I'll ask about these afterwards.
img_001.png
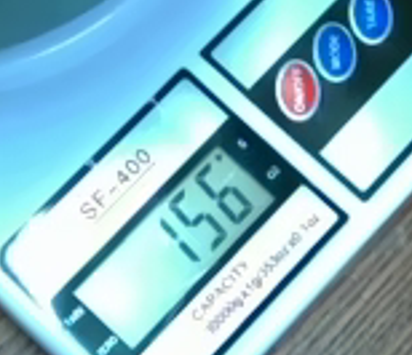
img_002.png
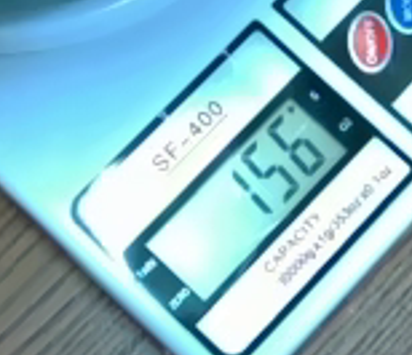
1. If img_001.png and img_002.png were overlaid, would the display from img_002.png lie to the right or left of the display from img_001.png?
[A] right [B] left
[A] right
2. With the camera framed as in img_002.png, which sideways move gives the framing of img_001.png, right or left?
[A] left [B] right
[B] right
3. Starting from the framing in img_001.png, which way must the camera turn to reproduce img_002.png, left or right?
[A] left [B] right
[A] left
